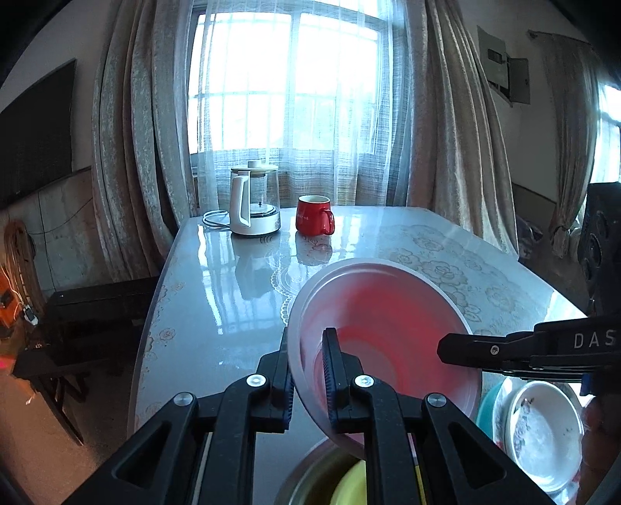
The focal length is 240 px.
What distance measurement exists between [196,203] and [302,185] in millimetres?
466

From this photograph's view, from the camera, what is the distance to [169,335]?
277mm

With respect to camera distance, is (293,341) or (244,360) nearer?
(293,341)

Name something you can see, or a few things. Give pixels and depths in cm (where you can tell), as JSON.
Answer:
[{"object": "metal bowl", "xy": [311, 478]}, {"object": "white glass kettle", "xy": [254, 202]}, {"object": "dark bench", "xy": [97, 310]}, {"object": "red mug", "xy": [313, 220], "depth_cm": 55.4}]

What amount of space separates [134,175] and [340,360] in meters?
0.98

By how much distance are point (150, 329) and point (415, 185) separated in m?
1.18

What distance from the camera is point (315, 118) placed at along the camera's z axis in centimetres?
99.6

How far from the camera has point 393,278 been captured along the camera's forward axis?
156 millimetres

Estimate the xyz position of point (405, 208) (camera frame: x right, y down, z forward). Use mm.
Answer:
(406, -257, 910)

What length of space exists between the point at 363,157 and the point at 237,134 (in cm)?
67.4

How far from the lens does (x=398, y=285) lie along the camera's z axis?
0.16 meters

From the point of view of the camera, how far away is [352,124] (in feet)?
3.04

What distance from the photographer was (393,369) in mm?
153

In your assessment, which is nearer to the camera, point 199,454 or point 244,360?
point 199,454

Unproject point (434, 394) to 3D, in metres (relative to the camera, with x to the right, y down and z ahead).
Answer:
(0.045, 0.044, 0.067)

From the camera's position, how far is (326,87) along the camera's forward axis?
0.92 meters

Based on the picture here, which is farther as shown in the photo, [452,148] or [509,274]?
[452,148]

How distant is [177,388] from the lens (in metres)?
0.21
